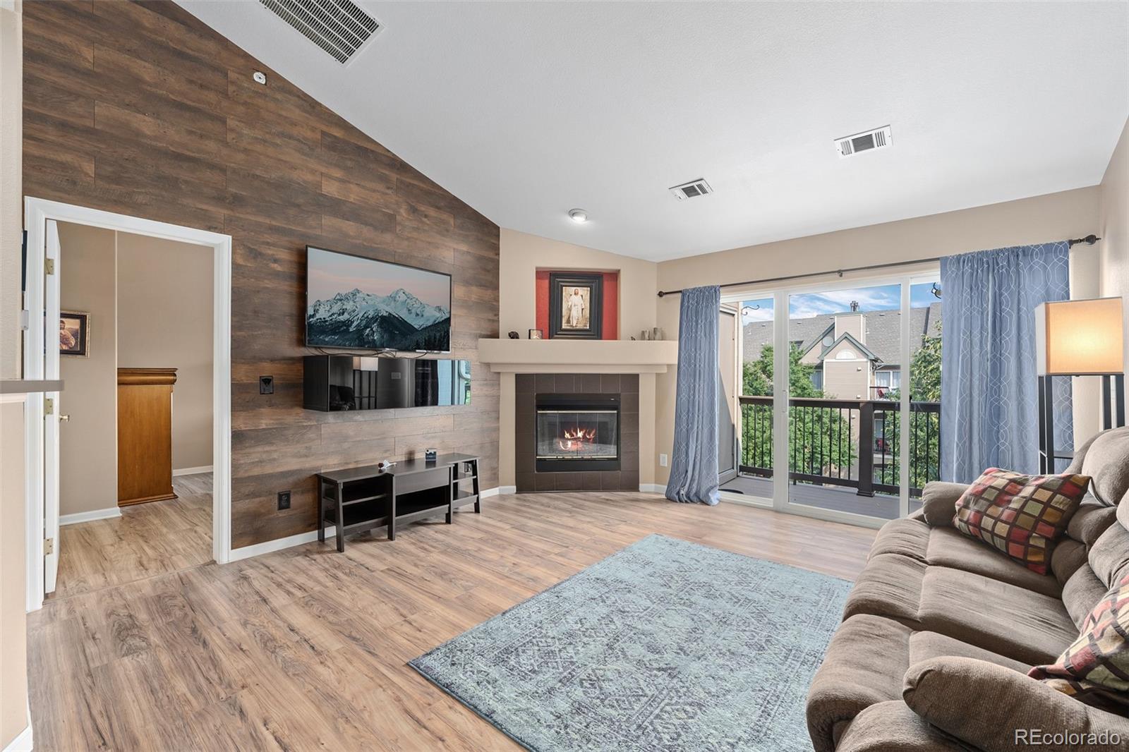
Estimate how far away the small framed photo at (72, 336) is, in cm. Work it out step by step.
Opposite edges: (74, 311), (74, 355)
Physical size: about 35.6 cm
Apparent size = 355 - 311 = 44 px
Focal length: about 500 px
Depth = focal length * physical size / apparent size = 500 * 35.6 / 44 = 404.5 cm
